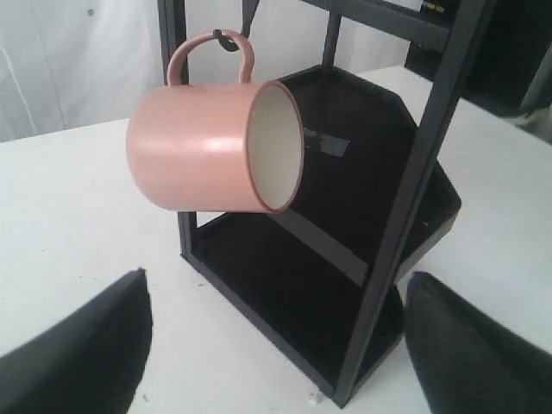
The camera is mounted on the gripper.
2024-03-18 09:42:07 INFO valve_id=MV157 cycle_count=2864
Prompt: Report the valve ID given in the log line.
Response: The valve ID is MV157.

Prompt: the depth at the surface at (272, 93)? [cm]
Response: I'd say 25.9 cm.

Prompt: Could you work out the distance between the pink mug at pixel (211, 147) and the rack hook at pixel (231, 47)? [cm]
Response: Just about 6.5 cm.

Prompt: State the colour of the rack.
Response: The rack is black.

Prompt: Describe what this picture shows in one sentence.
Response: A pink mug hangs by its handle from a black rack standing on a white surface, with two dark, blurry gripper fingers at the bottom edge of the view.

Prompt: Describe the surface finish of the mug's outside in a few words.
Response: Smooth, plain and glossy

